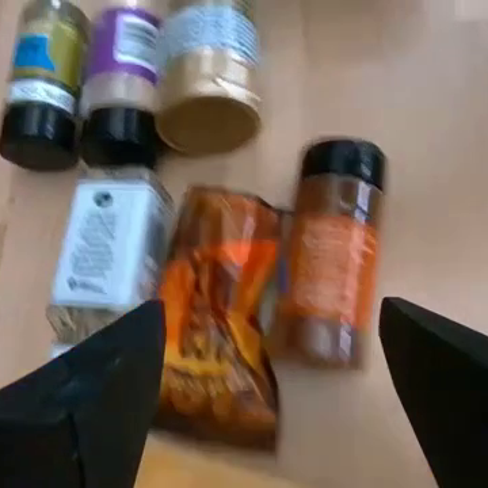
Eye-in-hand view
Question: Is the width of the brown jar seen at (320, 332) smaller than 8cm?
a. Yes b. No
Answer: a

Question: Across the image, toward the orange-brown packet, which way does the brown jar need to go? Left or right?
a. left b. right
Answer: a

